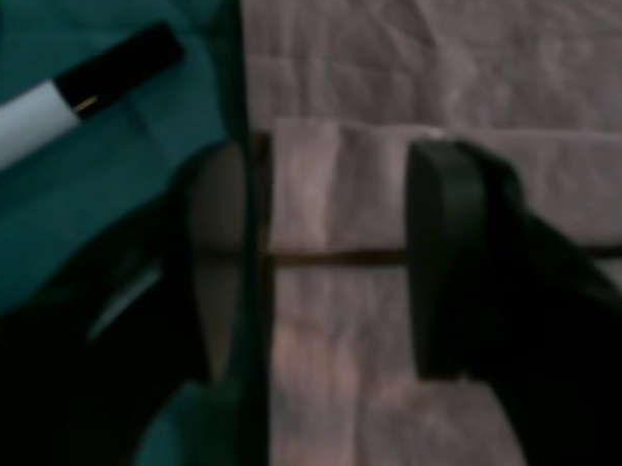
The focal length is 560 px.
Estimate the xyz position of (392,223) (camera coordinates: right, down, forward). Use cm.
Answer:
(2.9, -0.3, 19.1)

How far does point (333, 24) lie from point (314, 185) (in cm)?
5.9

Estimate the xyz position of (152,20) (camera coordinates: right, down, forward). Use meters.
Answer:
(-0.055, -0.073, 0.196)

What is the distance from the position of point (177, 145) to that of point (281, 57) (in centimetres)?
4.7

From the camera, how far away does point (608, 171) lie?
195 mm

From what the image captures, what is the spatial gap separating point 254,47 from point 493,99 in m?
0.09

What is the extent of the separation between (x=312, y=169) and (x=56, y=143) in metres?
0.09

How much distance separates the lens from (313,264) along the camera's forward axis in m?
0.19

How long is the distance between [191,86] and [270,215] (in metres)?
0.05

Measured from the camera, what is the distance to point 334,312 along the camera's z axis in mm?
189

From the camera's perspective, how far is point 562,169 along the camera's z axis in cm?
19.4

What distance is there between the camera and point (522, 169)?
19.4 cm

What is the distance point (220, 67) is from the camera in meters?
0.20

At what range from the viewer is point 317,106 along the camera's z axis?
0.20m

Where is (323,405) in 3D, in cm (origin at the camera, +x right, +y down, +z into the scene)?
(0.4, 5.7, 18.5)

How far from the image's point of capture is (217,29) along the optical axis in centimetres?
19.6

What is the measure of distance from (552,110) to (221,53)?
120 millimetres

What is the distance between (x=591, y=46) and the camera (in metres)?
0.20
